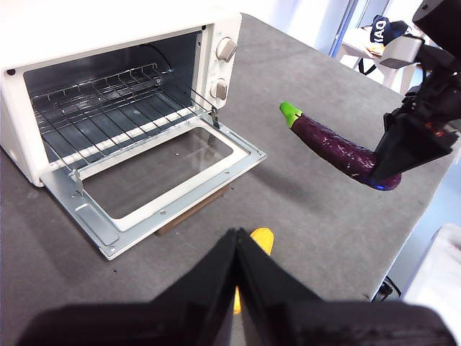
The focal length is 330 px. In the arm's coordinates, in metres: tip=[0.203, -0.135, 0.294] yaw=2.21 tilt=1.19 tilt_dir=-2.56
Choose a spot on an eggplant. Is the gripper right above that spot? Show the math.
Eggplant: pixel (335, 148)
Spot straight below the gripper: below the image
Gap right in the image: about 0.138 m
Gap up in the image: about 0.240 m
Image right, in the arm's axes = (cos(yaw), sin(yaw)) = (cos(2.21), sin(2.21)) = (-0.597, 0.803)
Image up, in the arm's axes = (-sin(yaw), cos(yaw)) = (-0.803, -0.597)
Move = gap right * image right + gap up * image up = 0.138 * (-0.597, 0.803) + 0.240 * (-0.803, -0.597) = (-0.275, -0.032) m
Goal = tip + move = (0.203, -0.135) + (-0.275, -0.032) = (-0.072, -0.167) m
Length of the move = sqrt((-0.275)^2 + (-0.032)^2) = 0.277 m
Lined up (within 0.02 m)? 0.277 >= 0.02, so no
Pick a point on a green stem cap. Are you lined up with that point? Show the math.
Green stem cap: pixel (289, 113)
Spot straight below the gripper: below the image
Gap right in the image: about 0.089 m
Gap up in the image: about 0.304 m
Image right, in the arm's axes = (cos(yaw), sin(yaw)) = (cos(2.21), sin(2.21)) = (-0.597, 0.803)
Image up, in the arm's axes = (-sin(yaw), cos(yaw)) = (-0.803, -0.597)
Move = gap right * image right + gap up * image up = 0.089 * (-0.597, 0.803) + 0.304 * (-0.803, -0.597) = (-0.297, -0.110) m
Goal = tip + move = (0.203, -0.135) + (-0.297, -0.110) = (-0.094, -0.245) m
Length of the move = sqrt((-0.297)^2 + (-0.110)^2) = 0.317 m
Lined up (within 0.02 m)? 0.317 >= 0.02, so no
